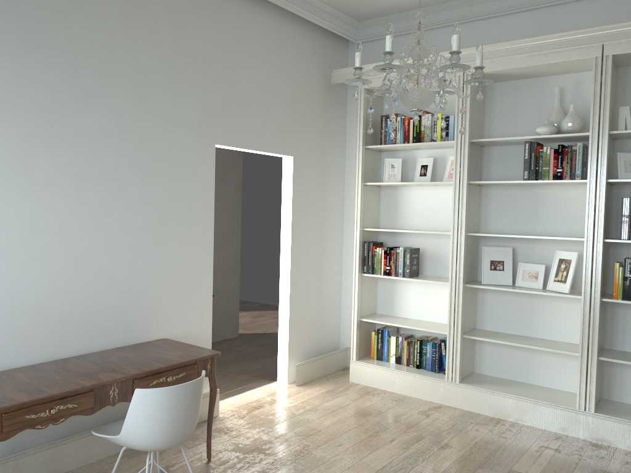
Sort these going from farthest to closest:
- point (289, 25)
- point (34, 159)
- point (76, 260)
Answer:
point (289, 25)
point (76, 260)
point (34, 159)

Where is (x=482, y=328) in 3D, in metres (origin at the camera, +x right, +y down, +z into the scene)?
(1.40, 0.78, 4.60)

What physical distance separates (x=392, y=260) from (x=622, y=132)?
6.57 ft

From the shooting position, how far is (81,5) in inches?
124

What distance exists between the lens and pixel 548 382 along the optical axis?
4287mm

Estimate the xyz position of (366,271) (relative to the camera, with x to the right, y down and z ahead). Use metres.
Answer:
(0.46, 0.32, 4.92)

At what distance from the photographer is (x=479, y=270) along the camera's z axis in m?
4.61

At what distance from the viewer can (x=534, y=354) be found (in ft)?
14.3

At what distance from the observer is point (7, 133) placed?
286cm

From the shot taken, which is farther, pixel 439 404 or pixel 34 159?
pixel 439 404

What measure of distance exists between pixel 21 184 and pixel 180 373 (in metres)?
1.34

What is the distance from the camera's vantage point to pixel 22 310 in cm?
297

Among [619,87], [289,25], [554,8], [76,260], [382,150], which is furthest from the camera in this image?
[382,150]

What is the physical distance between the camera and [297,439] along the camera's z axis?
144 inches

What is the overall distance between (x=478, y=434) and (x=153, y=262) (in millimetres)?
2533

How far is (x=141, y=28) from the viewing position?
3.47 meters

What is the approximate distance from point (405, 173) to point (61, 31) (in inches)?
119

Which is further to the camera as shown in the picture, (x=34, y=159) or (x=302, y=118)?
(x=302, y=118)

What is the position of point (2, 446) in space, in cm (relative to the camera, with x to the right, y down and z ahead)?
(-167, 112, 292)

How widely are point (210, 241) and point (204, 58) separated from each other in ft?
4.30

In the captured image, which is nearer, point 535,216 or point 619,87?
point 619,87

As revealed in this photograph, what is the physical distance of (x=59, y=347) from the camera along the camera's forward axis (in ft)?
10.3

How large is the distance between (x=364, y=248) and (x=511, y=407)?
177 centimetres
